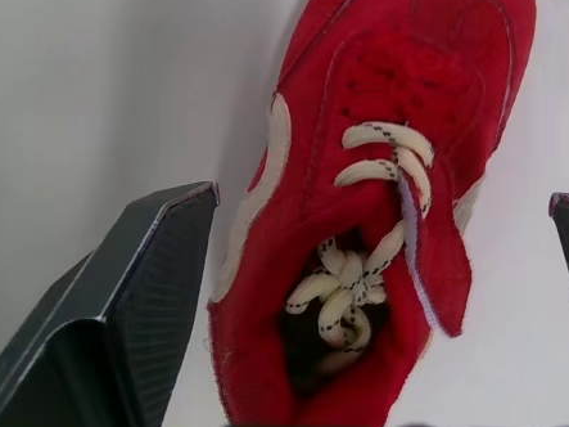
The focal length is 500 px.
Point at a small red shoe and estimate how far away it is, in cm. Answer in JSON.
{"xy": [402, 68], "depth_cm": 11.5}
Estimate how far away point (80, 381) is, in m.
0.06
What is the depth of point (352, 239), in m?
0.11
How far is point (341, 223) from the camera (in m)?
0.10
